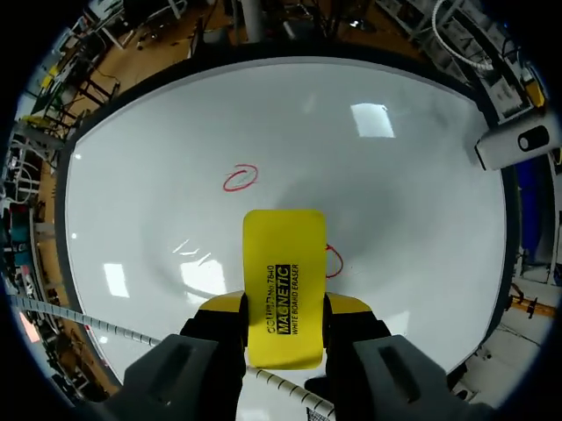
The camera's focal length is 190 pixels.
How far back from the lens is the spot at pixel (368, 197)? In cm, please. The camera is separated from the spot at pixel (368, 197) by 16.4 centimeters.
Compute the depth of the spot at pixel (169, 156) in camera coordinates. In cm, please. The camera sees the spot at pixel (169, 156) at a depth of 16.3 centimeters.
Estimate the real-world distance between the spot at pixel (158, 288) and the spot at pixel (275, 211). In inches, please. The direct distance between the spot at pixel (158, 288) and the spot at pixel (275, 211) works out to 6.7 inches.
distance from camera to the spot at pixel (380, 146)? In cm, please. The distance between the lens and the spot at pixel (380, 146) is 16.6 centimeters.
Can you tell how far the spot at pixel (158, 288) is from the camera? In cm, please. The spot at pixel (158, 288) sits 15.8 centimeters from the camera.
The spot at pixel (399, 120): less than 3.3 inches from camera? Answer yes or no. No
